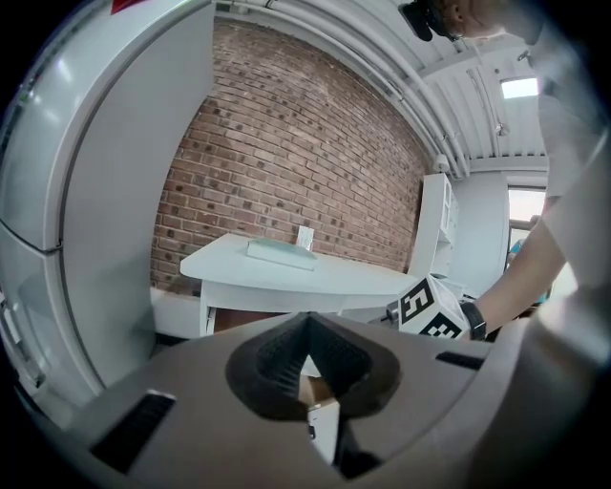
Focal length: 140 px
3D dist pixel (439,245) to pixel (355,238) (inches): 67
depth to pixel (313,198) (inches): 34
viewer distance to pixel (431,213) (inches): 49
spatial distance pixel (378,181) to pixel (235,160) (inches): 43
